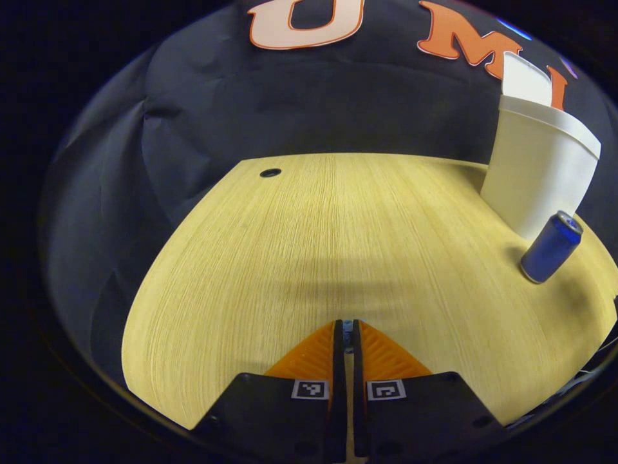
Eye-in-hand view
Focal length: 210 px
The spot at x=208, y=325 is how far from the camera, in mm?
Close to 147 millimetres.
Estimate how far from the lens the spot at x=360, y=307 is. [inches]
Somewhere near 5.7 inches.
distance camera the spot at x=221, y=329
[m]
Its depth is about 0.143 metres.
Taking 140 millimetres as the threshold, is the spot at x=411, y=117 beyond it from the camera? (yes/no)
yes
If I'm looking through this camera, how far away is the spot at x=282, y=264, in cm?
Roughly 19.0 centimetres.
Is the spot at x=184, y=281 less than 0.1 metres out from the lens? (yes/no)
no
